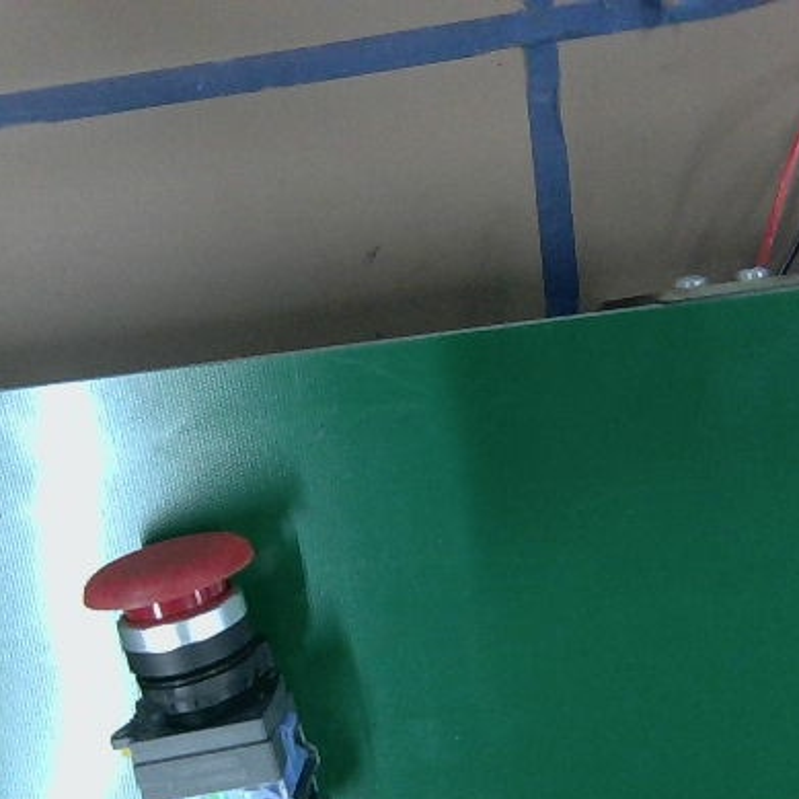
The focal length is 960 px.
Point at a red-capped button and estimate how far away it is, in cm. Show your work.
Position in the image: (171, 580)
Edge pixels: (84, 602), (251, 560)
Size in pixels = √((251 − 84)² + (602 − 560)²) = 172 px
Physical size ≈ 3.9 cm
Distance = focal length × physical size ÷ size in pixels = 960 × 3.9 ÷ 172 = 21.8 cm
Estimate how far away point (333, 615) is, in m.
0.24
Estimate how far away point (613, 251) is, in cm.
28.5
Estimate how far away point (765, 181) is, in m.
0.28
